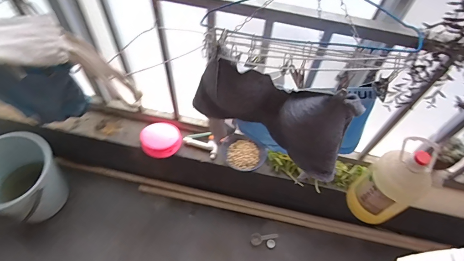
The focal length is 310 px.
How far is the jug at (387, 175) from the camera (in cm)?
96.9
